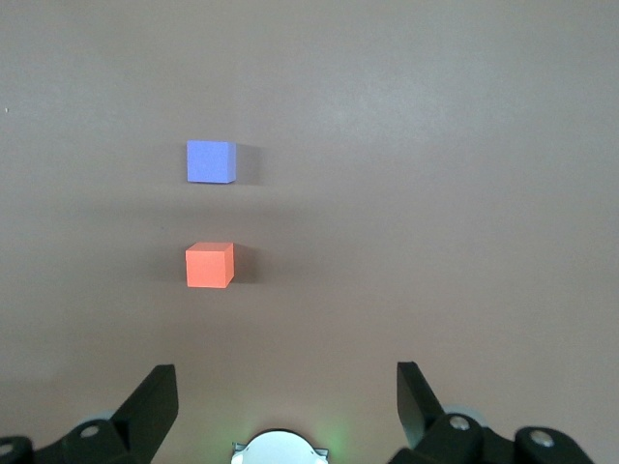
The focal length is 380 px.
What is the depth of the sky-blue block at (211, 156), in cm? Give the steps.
Real size ≈ 5.9 cm
Edges: (211, 141), (211, 182)
Size in the image = 182 - 141 = 41 px
Distance from the camera = focal length · real size / size in the image = 380 · 5.9 / 41 = 54.7 cm
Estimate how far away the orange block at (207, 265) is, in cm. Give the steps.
Real size ≈ 7.3 cm
Edges: (187, 265), (233, 265)
Size in the image = 233 - 187 = 46 px
Distance from the camera = focal length · real size / size in the image = 380 · 7.3 / 46 = 60.3 cm
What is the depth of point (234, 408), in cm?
71.5
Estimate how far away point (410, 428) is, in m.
0.125
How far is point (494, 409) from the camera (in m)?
0.698
